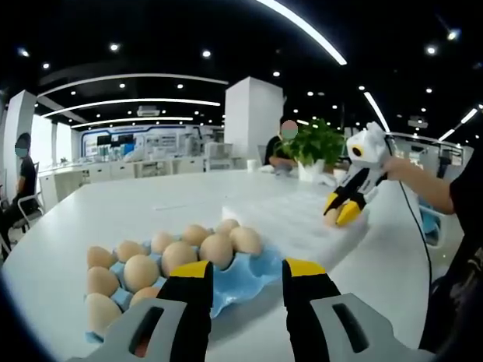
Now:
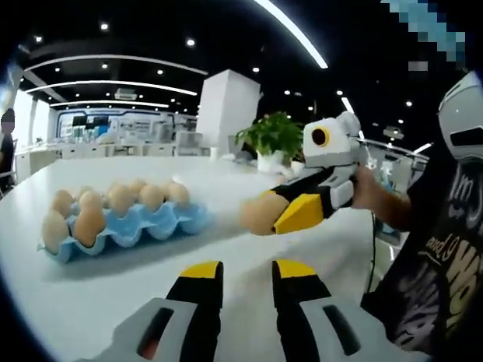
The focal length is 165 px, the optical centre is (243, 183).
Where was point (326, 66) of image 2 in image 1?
[345, 62]
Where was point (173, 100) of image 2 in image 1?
[196, 113]
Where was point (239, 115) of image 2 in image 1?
[265, 121]
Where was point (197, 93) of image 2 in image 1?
[221, 103]
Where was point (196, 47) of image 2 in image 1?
[213, 58]
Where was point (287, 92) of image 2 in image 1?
[310, 93]
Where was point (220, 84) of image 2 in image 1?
[242, 92]
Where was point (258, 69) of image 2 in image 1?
[279, 73]
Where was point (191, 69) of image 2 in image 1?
[211, 80]
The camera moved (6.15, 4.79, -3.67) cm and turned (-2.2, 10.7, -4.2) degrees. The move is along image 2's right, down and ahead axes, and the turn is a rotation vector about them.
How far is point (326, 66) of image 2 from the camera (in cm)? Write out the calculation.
Match in image 1: (345, 62)
Lens distortion: too large to triangulate
Estimated depth: about 212.2 cm
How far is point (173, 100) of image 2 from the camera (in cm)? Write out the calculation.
Match in image 1: (196, 113)
Lens distortion: too large to triangulate
Estimated depth: about 532.9 cm
